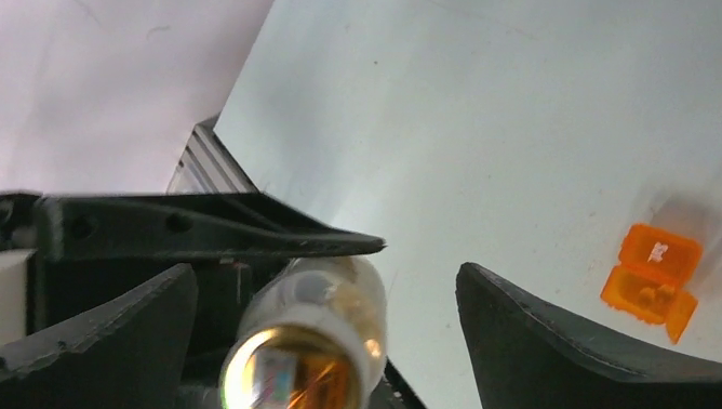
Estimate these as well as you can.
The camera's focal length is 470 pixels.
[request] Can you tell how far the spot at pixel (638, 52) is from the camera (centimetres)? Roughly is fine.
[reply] It's roughly 35 centimetres from the lens.
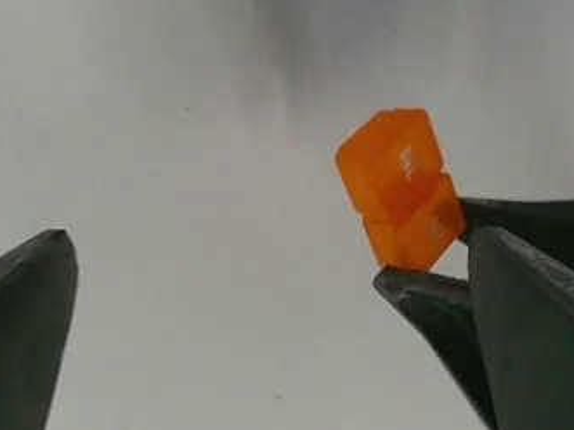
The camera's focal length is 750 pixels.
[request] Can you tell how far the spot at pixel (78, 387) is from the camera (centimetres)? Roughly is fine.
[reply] It's roughly 28 centimetres from the lens.
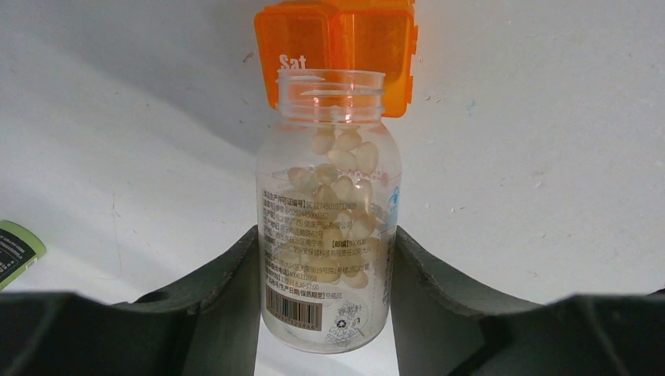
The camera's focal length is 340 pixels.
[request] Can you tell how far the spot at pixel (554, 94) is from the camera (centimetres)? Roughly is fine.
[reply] It's roughly 13 centimetres from the lens.
